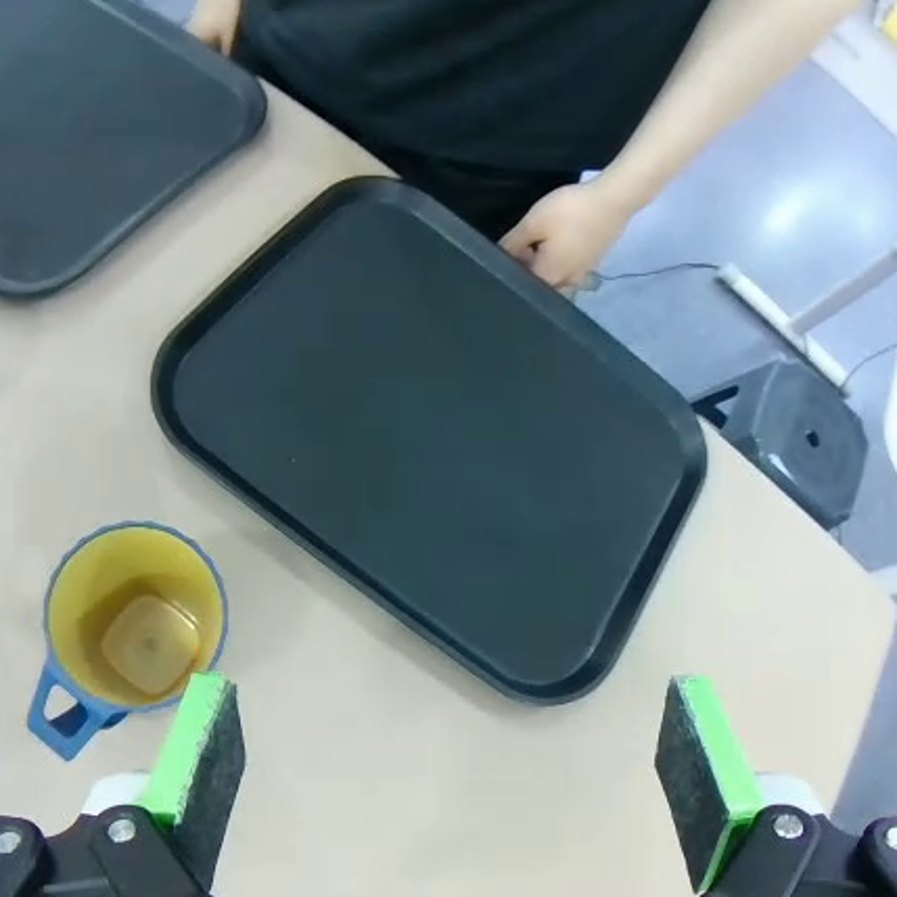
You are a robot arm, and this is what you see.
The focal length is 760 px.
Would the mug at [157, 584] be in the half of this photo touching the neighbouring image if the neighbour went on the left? yes
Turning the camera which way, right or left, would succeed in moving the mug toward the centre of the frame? left
